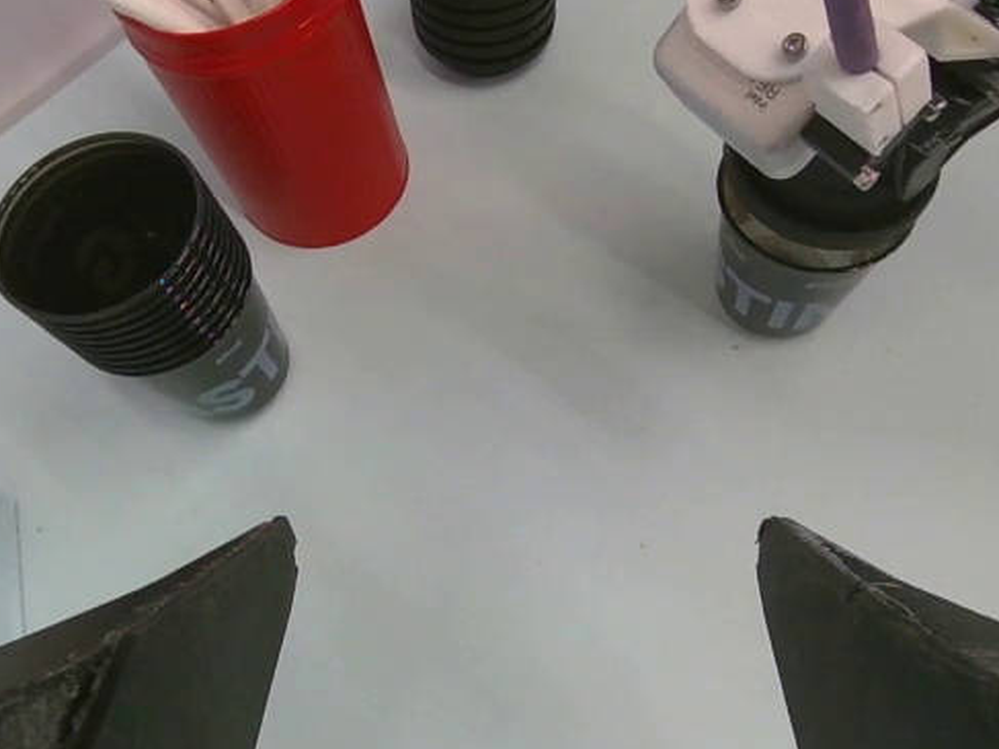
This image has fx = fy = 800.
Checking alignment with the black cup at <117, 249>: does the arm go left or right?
left
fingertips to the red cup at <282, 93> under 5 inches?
no
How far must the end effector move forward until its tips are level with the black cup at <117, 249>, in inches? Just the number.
8.9
